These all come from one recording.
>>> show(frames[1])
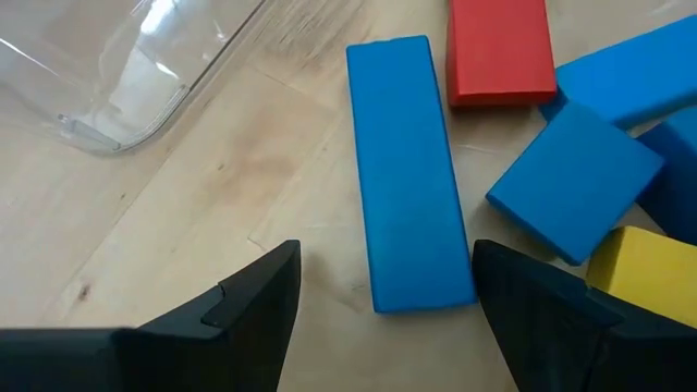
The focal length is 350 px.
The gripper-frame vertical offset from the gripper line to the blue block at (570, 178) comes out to 2.8 cm up.
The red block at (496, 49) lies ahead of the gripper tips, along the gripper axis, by 2.4 cm.
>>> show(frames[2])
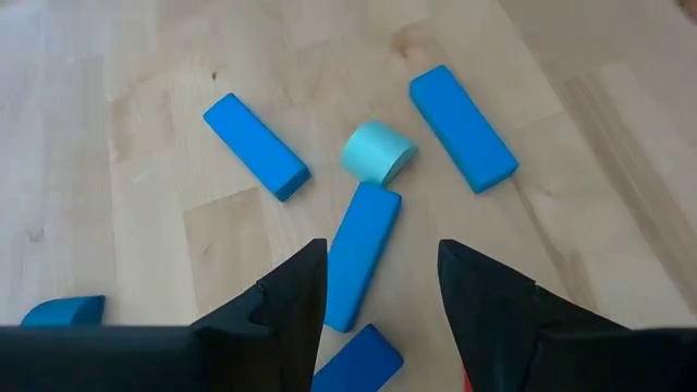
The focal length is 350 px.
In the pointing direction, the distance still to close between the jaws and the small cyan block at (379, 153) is 9.2 cm.
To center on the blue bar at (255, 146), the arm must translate left.
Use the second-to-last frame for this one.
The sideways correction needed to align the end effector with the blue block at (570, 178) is 5.0 cm to the right.
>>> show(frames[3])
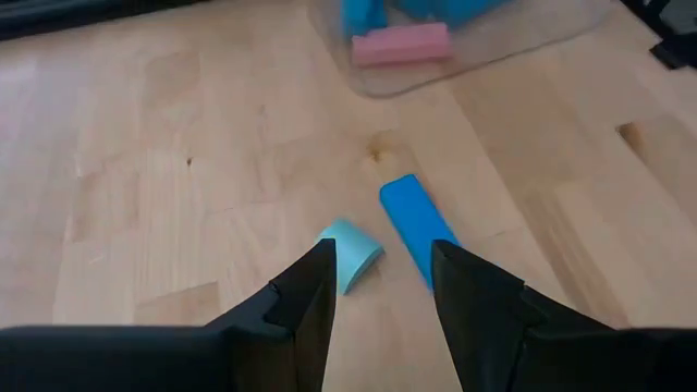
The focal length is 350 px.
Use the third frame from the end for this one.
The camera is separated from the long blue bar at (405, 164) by 10.7 cm.
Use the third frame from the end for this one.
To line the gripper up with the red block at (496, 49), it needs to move 3.6 cm to the right.
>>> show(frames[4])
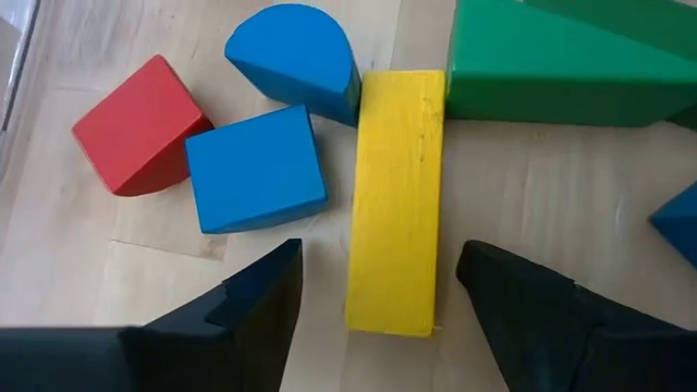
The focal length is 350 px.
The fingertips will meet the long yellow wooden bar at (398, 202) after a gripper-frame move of 0.2 cm to the right, 2.2 cm up and 0.8 cm back.
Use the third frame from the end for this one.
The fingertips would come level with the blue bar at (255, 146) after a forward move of 10.7 cm.
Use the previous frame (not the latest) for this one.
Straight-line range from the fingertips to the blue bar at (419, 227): 9.6 cm.
